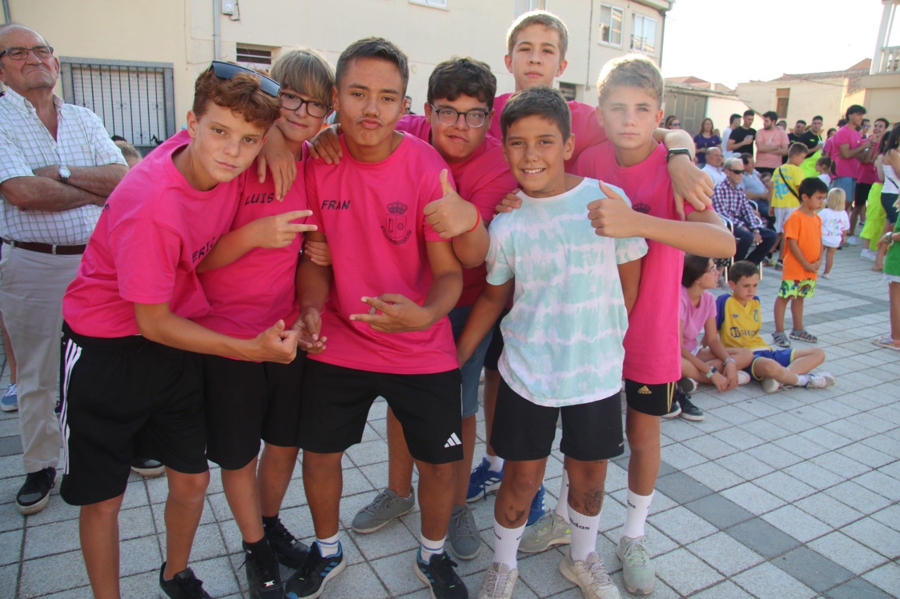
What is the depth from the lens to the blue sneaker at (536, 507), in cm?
297.3
